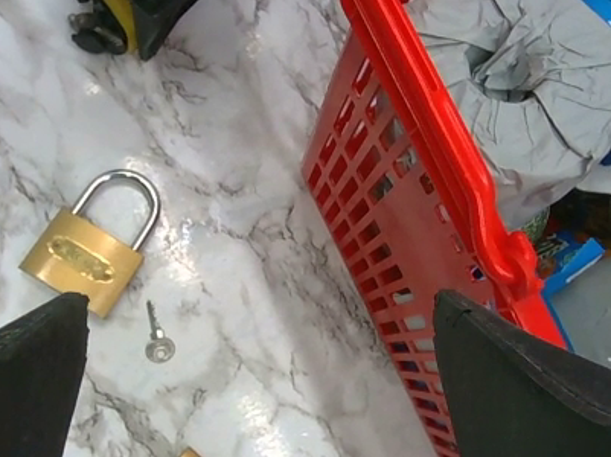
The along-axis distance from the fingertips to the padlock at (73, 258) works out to 161 mm.
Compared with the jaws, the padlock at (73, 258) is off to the left.
